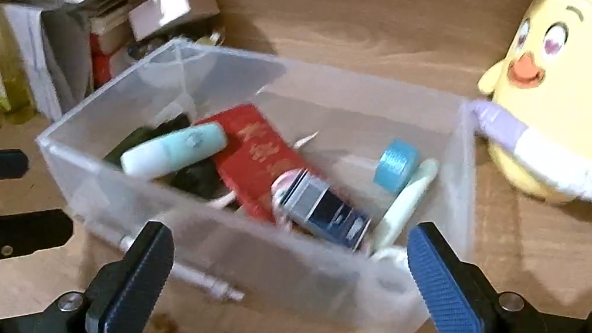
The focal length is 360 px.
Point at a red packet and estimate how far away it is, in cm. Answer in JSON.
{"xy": [260, 157], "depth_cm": 25.5}
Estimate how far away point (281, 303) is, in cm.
19.8
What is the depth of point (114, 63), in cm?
35.6
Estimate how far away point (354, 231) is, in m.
0.20
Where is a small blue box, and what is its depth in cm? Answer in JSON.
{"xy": [324, 209], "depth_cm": 20.1}
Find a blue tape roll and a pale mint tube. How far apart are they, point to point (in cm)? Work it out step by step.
Blue tape roll: pixel (395, 165), depth ≈ 24.8 cm
Pale mint tube: pixel (175, 149), depth ≈ 22.8 cm
Gap in the image plane ≈ 14.9 cm
Depth gap = 24.8 - 22.8 = 2.0 cm
Total distance = sqrt(gap in the image plane^2 + depth gap^2) = sqrt(14.9^2 + 2.0^2) = 15.0 cm
